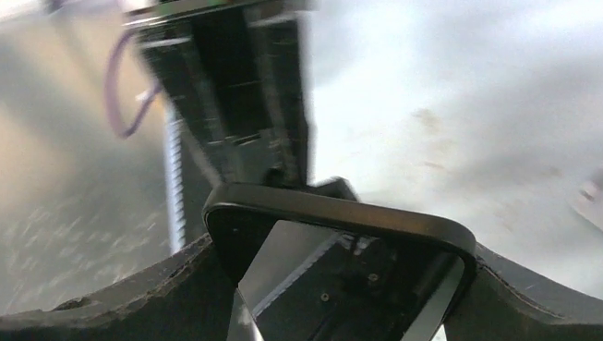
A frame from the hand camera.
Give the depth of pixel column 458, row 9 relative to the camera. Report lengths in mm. 526 mm from the camera.
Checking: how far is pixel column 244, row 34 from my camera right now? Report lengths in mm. I'd say 186 mm.
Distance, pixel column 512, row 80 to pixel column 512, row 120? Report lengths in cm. About 5.8 cm.
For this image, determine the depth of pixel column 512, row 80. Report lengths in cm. The camera is 45.7 cm from pixel column 512, row 80.
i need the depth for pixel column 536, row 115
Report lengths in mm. 429 mm or so.
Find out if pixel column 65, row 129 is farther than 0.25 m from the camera Yes.
